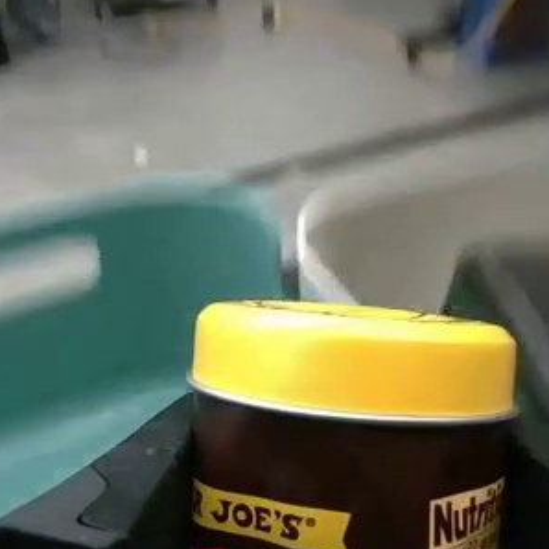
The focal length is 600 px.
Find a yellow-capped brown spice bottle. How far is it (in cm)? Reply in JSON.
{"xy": [356, 395], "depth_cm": 7.1}
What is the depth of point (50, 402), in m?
0.202
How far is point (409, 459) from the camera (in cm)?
7.2
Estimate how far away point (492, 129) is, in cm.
211.8
